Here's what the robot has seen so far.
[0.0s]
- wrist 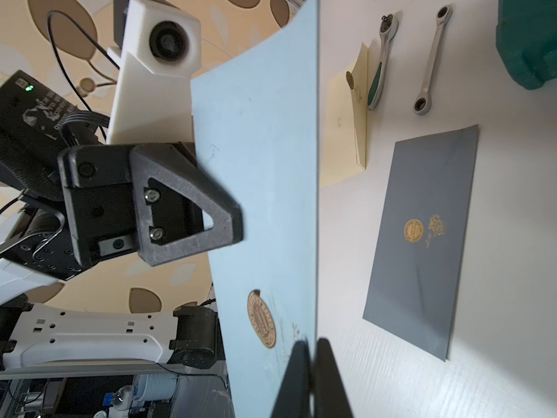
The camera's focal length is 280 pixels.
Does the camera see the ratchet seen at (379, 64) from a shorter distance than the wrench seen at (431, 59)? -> No
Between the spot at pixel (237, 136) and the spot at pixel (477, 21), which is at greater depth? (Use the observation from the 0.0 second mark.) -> spot at pixel (477, 21)
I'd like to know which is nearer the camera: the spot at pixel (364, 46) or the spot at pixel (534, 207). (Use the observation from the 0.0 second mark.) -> spot at pixel (534, 207)
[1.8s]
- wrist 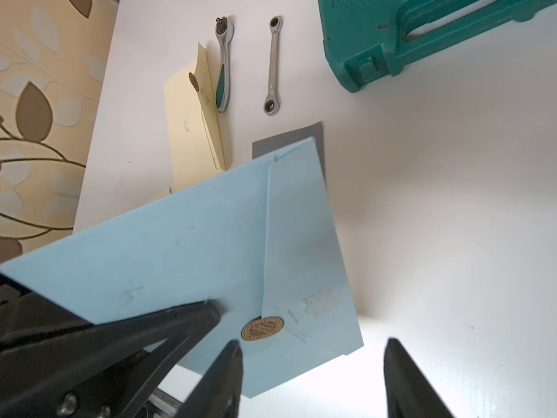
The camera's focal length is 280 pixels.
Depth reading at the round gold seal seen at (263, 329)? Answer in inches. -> 7.5
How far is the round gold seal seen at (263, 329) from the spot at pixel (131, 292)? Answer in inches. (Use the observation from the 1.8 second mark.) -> 3.3
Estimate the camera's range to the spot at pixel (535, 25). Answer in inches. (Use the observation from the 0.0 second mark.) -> 7.7
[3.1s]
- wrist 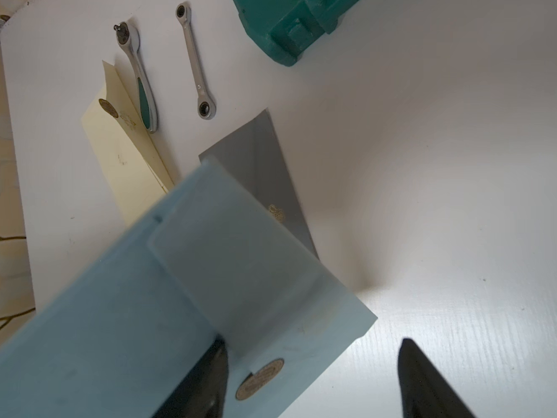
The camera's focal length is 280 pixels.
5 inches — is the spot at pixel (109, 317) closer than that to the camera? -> Yes
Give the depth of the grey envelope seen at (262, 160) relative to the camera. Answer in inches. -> 12.4
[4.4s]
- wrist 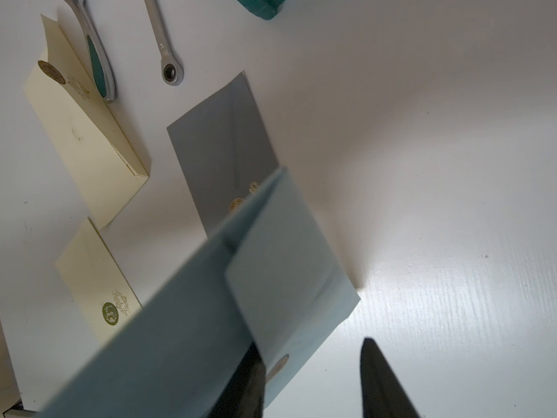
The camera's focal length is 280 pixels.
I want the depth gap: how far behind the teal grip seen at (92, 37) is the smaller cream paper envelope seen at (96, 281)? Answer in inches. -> 2.9
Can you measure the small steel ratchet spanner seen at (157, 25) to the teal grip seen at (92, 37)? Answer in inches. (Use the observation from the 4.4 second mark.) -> 3.9
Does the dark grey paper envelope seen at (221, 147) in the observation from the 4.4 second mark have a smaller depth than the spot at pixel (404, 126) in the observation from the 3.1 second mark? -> No
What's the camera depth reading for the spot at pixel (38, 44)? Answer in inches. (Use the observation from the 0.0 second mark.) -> 23.3
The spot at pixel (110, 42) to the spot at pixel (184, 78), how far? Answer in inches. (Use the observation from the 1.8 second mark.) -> 14.7
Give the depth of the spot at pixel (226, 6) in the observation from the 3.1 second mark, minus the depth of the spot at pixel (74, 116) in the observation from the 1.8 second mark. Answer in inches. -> -14.5
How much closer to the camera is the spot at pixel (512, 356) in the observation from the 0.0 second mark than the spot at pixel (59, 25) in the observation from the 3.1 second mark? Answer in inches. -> 12.4
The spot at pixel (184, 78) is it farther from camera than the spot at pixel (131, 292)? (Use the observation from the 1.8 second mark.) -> Yes
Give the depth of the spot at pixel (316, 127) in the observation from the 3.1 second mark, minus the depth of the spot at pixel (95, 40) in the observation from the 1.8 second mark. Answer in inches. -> -17.2
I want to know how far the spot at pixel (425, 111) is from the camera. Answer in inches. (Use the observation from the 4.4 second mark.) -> 8.0
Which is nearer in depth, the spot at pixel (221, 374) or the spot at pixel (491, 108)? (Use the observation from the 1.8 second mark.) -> spot at pixel (221, 374)
